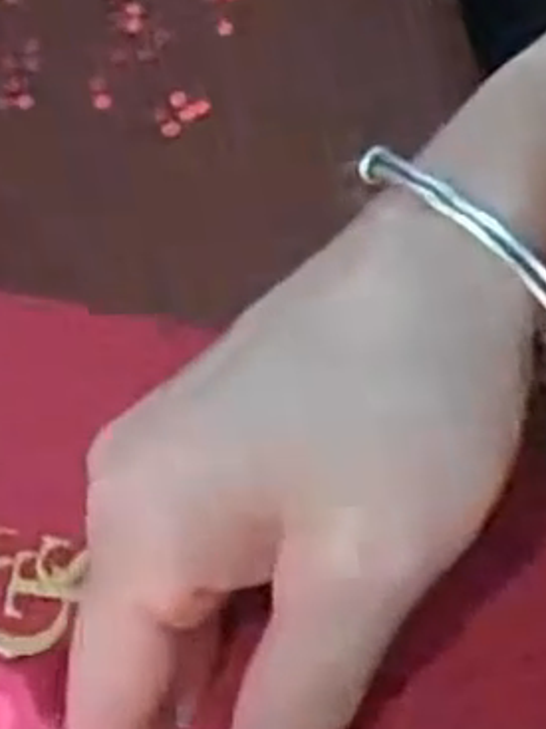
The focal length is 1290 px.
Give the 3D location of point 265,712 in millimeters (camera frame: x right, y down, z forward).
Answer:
(-2, 59, 231)

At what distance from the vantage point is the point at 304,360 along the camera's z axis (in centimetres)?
21.2

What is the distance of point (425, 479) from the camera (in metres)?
0.21

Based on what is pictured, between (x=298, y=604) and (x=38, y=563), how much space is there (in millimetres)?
80

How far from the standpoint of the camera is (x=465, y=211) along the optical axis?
21.9 centimetres

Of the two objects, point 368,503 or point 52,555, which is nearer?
point 368,503

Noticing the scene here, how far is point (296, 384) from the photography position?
21.1 centimetres

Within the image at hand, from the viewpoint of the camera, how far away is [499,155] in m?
0.24

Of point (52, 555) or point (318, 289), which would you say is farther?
point (52, 555)

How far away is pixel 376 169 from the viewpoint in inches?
9.20

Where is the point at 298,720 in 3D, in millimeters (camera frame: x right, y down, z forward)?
(4, 60, 228)

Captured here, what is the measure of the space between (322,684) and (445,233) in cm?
7.8

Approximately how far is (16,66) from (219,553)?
209 mm

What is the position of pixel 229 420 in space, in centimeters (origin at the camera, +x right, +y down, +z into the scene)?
(-0.7, 0.9, 21.4)

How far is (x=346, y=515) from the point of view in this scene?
212mm

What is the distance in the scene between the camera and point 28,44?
373mm

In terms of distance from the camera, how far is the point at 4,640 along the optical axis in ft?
0.90

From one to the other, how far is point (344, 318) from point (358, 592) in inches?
1.73

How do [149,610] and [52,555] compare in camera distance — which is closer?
[149,610]

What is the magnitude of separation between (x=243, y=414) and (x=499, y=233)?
5.3 cm
